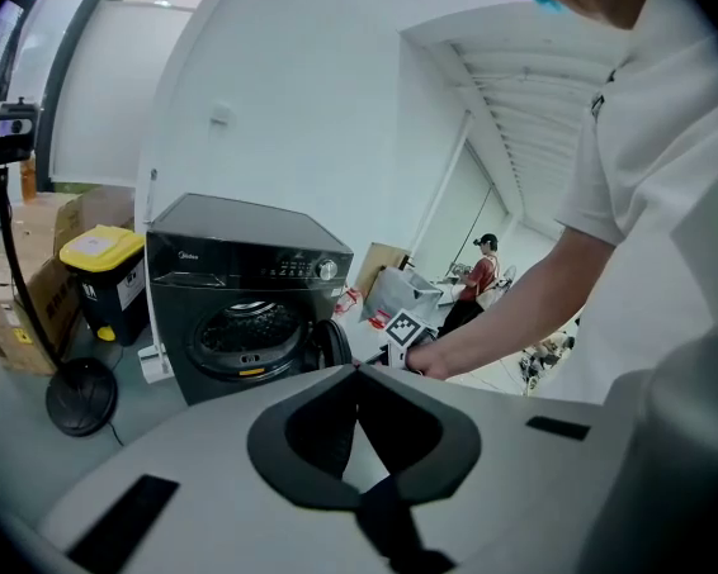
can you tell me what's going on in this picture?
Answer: a fisheye view past a gripper shows a black front-loading washer with its door open in a white room, with someone's arm reaching in from the right and another person in a cap in the background.
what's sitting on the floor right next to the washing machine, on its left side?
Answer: a bin with a lid
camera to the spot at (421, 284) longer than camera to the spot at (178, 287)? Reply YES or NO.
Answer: YES
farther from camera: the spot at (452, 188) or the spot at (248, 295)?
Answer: the spot at (452, 188)
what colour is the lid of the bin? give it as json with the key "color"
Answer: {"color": "yellow"}
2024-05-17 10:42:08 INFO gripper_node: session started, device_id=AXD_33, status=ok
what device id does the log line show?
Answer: the device id is AXD_33.
